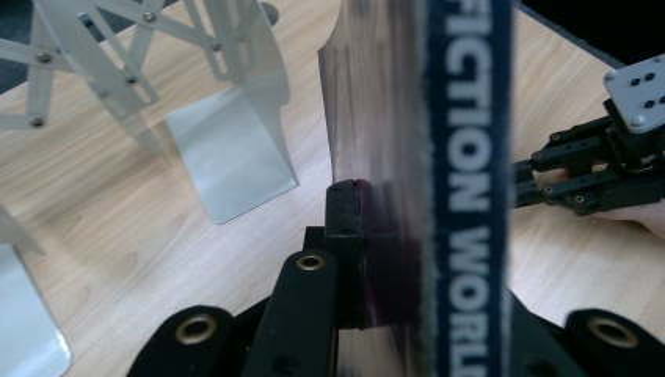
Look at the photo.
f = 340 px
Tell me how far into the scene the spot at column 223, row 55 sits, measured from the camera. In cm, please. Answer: Around 32.2 centimetres.
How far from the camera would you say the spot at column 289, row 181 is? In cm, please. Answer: 31.8 centimetres or so.
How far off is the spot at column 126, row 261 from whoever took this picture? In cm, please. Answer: Roughly 28.4 centimetres from the viewpoint.
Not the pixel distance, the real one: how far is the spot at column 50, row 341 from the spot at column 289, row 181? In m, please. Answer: ~0.222 metres
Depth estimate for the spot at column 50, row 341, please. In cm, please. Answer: About 25.7 centimetres from the camera.
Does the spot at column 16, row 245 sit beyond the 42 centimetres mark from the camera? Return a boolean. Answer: False
